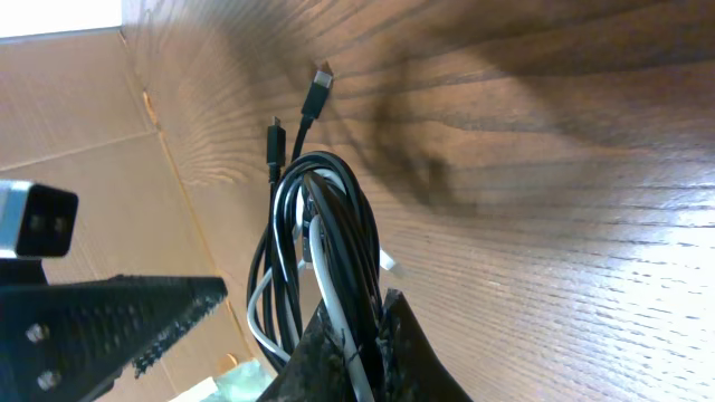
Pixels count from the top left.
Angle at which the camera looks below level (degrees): 30
